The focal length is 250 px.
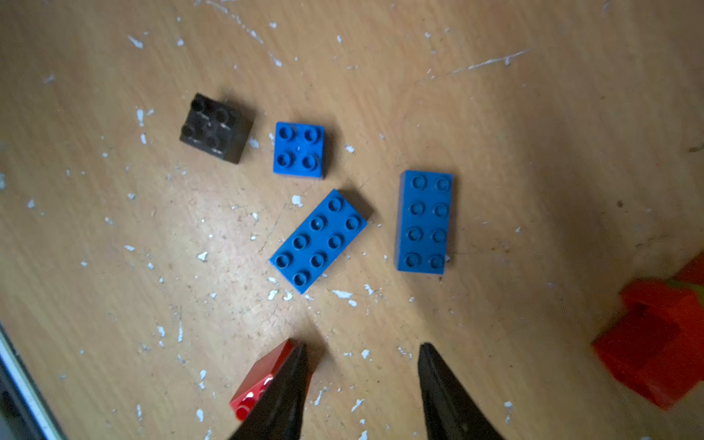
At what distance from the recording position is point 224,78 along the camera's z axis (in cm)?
17.6

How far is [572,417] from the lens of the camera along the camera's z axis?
0.189 meters

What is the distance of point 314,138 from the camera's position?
0.513 feet

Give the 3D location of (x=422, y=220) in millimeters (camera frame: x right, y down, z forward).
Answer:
(43, 1, 163)

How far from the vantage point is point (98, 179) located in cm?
17.8

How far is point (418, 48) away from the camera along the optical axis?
0.579ft

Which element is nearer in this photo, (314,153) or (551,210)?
(314,153)

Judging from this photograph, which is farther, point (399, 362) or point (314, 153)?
point (399, 362)

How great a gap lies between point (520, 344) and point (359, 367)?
122 mm

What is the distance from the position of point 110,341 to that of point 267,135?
18.5 cm

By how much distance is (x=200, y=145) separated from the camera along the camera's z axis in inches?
6.27

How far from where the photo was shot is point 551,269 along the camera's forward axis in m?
0.184

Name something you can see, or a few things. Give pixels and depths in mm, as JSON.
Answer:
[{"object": "straight oblong blue brick", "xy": [424, 222], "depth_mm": 163}, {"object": "square black brick", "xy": [214, 127], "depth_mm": 159}, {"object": "tall red-orange brick", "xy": [253, 385], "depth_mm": 147}, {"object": "slanted oblong blue brick", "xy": [318, 240], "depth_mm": 163}, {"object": "square blue brick", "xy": [299, 149], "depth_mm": 161}]

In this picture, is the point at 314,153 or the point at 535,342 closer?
the point at 314,153

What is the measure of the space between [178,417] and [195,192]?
0.521 ft

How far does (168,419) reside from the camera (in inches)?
7.32

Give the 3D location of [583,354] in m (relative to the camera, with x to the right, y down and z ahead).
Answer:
(0.172, 0.097, 0.187)

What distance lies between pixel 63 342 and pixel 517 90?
0.375 meters
